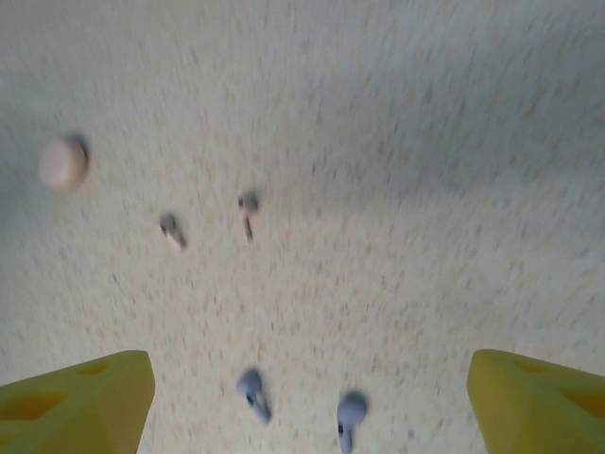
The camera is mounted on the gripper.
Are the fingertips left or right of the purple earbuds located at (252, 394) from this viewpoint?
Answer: right
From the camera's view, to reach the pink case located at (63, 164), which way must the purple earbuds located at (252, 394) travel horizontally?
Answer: left
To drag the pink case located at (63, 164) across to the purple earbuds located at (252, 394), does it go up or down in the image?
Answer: down
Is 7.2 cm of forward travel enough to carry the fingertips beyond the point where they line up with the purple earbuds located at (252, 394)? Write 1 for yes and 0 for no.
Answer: 0
